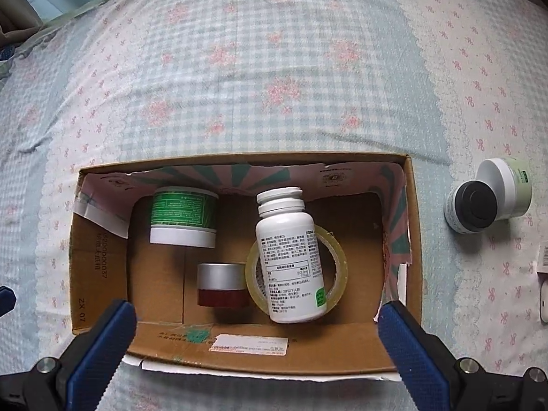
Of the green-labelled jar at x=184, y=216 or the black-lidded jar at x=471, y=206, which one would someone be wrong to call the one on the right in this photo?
the green-labelled jar
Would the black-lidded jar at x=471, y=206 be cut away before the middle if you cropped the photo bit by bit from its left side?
no
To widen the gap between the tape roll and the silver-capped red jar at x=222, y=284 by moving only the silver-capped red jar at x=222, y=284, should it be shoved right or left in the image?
left
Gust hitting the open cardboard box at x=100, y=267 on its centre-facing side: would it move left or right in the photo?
left
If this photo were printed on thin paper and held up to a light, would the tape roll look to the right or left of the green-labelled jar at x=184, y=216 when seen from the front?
right
